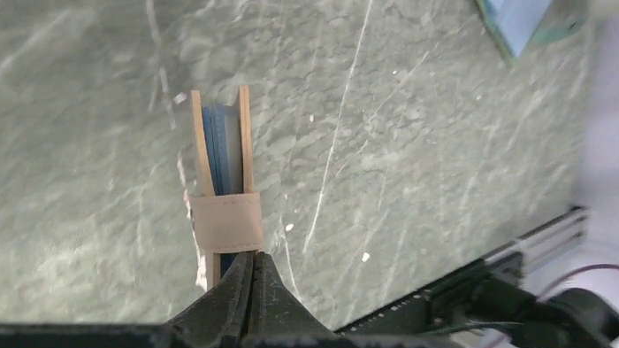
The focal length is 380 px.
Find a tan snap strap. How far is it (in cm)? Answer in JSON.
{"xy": [228, 229], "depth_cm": 14.1}
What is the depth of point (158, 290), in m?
0.294
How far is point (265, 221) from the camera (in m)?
0.325
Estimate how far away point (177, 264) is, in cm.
29.6
